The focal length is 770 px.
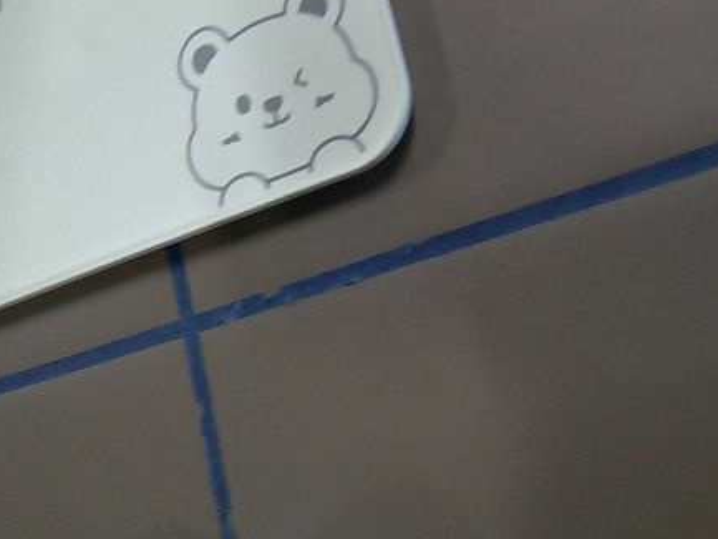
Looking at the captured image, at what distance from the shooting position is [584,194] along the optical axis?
336 millimetres

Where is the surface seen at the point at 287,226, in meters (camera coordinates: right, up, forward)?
(-0.036, 0.022, 0.396)

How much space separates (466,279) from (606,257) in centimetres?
6.3

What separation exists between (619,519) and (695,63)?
0.643ft

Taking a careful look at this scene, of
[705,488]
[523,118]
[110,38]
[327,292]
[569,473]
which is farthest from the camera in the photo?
[110,38]

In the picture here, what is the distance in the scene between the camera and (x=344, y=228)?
38.2cm

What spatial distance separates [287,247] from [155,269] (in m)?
0.08

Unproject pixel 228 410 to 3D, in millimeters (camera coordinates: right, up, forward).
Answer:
(-68, -74, 401)

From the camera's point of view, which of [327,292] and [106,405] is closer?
[327,292]

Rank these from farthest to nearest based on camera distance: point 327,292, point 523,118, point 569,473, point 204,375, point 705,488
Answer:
point 204,375, point 327,292, point 523,118, point 569,473, point 705,488

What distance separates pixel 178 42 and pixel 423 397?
23.7 centimetres

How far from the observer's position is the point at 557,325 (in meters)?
0.34

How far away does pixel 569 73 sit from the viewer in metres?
0.34

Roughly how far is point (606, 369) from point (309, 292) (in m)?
0.15

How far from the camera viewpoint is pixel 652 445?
1.035 feet

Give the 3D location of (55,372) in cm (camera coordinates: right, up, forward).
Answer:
(-17.6, -6.0, 45.1)

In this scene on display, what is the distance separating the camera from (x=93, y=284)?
1.459 ft

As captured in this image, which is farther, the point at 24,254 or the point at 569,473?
the point at 24,254

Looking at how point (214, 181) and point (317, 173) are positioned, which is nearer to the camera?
point (317, 173)

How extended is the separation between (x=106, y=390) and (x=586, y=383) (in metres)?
0.26

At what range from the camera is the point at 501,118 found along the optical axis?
1.162ft

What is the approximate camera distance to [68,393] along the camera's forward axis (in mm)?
446

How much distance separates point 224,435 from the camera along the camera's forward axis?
40.1 cm
